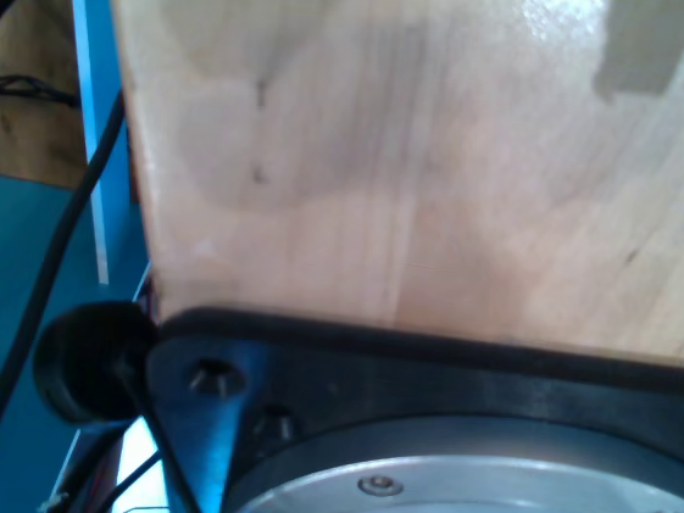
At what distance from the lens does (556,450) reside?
0.13m

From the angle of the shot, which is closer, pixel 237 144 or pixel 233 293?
pixel 237 144

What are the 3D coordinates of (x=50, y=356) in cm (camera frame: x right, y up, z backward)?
(-5.7, -1.9, -14.7)

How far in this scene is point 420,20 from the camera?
0.10 meters

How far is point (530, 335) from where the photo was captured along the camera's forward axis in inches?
5.29

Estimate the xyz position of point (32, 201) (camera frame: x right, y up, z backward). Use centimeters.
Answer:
(-51.3, 9.1, -124.6)

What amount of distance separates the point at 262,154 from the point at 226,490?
77mm

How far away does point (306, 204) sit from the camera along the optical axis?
0.12m

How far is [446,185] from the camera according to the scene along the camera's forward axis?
0.11 meters

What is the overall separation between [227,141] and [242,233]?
0.02 meters

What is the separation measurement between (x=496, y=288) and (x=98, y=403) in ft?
0.27

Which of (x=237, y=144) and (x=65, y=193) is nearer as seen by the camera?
(x=237, y=144)

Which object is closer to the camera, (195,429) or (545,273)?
(545,273)

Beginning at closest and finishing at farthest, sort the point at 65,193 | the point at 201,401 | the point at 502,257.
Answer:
1. the point at 502,257
2. the point at 201,401
3. the point at 65,193

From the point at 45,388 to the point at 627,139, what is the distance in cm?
11.5

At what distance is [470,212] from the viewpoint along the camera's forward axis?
11.6cm

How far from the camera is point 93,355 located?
0.487 ft

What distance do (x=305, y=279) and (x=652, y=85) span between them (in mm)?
63

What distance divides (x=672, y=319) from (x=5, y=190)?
1292 mm

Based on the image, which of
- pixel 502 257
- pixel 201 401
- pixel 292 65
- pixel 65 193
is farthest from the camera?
pixel 65 193

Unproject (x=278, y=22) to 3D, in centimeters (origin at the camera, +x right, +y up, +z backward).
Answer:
(-0.8, 3.1, -9.7)

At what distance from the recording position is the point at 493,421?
0.438ft

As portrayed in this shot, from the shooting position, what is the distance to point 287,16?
0.10 meters
